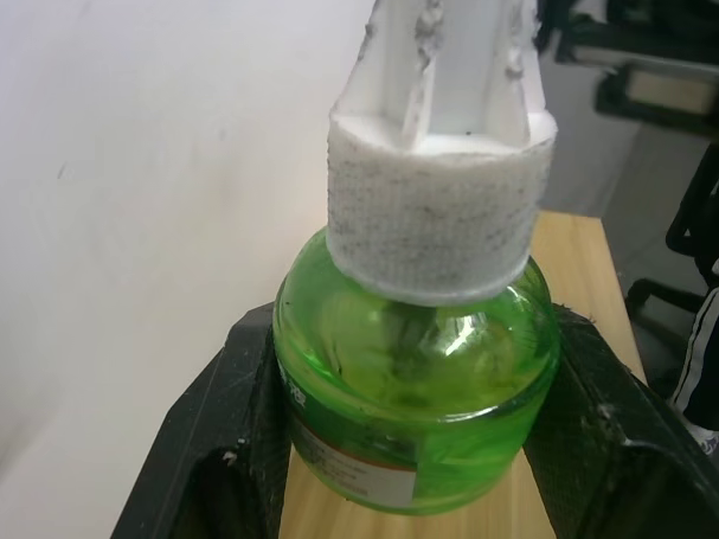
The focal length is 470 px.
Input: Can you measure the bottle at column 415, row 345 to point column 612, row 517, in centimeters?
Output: 3.5
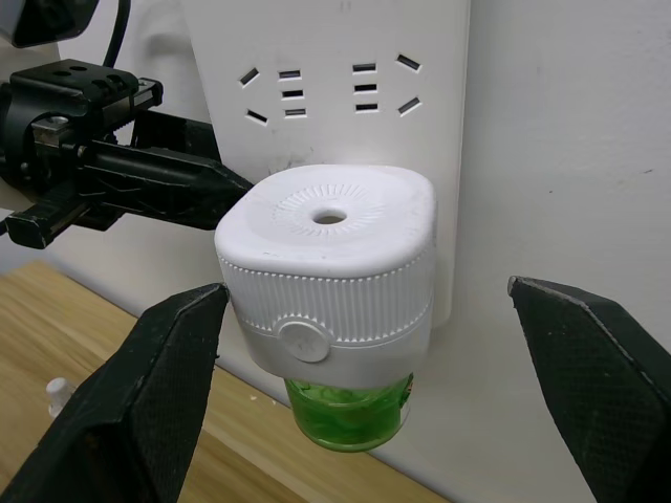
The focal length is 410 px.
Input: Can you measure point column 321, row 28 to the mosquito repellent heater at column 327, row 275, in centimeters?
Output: 7.9
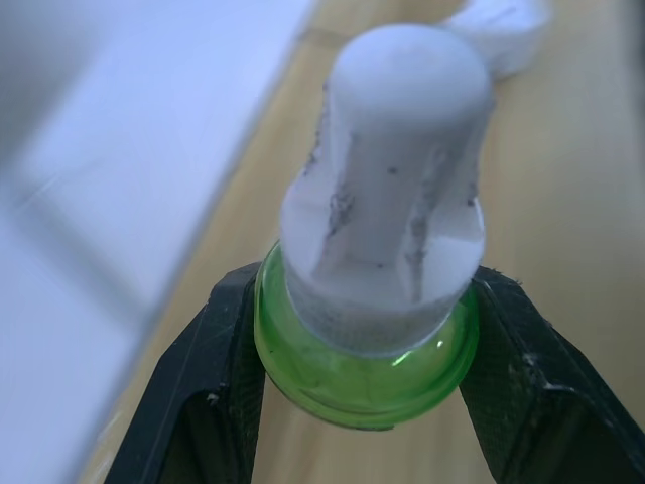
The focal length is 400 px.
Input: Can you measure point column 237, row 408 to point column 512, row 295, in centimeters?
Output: 5.1
